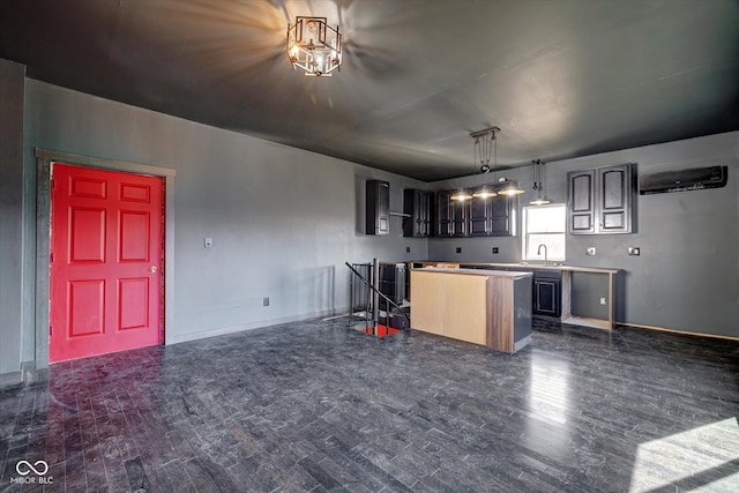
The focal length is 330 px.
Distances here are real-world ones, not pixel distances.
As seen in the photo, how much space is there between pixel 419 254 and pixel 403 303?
1.76 metres

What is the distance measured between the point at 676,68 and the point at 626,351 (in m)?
3.09

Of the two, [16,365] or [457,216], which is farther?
[457,216]

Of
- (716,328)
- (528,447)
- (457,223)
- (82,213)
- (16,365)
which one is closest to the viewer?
(528,447)

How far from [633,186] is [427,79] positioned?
4274mm

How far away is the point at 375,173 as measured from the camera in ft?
22.8

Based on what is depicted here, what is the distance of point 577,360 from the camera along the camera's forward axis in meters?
3.71

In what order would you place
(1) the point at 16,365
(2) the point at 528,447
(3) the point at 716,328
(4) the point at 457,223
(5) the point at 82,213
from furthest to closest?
(4) the point at 457,223 → (3) the point at 716,328 → (5) the point at 82,213 → (1) the point at 16,365 → (2) the point at 528,447

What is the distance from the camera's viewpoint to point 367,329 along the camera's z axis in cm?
503

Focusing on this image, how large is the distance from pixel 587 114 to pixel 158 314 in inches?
230

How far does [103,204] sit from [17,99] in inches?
45.6

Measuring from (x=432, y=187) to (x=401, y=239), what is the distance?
1684 millimetres

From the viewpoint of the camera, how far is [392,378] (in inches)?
126

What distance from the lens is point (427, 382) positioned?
3.10 metres

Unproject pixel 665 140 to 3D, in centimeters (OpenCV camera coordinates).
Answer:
(437, -157, 490)

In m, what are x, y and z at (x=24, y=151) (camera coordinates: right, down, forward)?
(-3.42, -0.94, 3.29)

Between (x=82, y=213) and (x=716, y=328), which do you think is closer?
(x=82, y=213)

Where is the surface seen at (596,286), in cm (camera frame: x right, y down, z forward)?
(386, 69, 564)

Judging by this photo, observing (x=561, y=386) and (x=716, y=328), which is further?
(x=716, y=328)

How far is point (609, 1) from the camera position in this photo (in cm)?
217

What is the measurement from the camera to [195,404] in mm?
2666

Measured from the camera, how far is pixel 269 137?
4.98 metres

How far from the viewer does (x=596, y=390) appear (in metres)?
2.95
